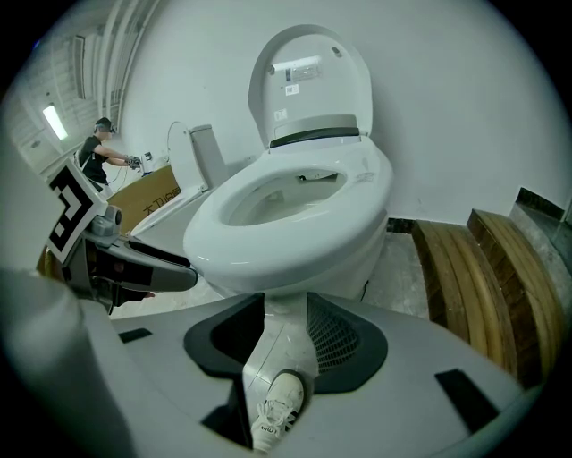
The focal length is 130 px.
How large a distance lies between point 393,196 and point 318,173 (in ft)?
1.507

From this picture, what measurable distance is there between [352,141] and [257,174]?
0.931ft

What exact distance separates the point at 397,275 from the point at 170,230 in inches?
38.88

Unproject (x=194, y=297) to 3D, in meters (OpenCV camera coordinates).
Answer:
(-0.457, 0.356, 0.565)

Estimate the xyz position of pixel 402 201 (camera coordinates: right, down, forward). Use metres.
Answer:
(0.575, -0.125, 0.524)

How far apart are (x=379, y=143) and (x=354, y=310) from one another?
25.71 inches

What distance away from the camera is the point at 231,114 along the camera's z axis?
63.3 centimetres

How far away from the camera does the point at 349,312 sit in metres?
0.066

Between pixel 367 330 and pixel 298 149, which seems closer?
pixel 367 330

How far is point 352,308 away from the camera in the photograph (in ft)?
0.232

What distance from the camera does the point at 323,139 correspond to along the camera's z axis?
346mm

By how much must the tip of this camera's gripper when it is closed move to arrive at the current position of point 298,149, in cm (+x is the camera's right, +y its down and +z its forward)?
(5.2, -29.2, 27.3)

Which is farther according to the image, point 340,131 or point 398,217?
point 398,217

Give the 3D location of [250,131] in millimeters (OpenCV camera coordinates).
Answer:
(-191, -545, 663)

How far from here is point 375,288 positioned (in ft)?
1.436

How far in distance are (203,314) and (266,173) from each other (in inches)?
13.75

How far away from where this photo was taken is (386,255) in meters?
0.535

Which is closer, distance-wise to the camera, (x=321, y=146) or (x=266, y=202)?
(x=321, y=146)

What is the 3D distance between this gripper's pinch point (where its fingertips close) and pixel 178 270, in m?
0.100

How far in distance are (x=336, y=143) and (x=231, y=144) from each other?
713 millimetres

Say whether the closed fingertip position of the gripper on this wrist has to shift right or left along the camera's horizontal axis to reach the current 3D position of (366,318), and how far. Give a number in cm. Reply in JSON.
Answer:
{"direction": "right", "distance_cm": 5.1}

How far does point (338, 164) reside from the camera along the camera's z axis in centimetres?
28.9

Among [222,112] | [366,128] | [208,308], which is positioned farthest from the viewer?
[222,112]

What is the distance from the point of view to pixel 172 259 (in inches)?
6.51

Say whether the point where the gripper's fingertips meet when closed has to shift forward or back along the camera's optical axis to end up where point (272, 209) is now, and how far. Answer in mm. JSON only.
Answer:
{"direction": "forward", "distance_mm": 355}

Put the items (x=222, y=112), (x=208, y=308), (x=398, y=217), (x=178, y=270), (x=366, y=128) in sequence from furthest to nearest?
(x=222, y=112) > (x=398, y=217) > (x=366, y=128) > (x=178, y=270) > (x=208, y=308)

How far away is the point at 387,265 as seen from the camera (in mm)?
498
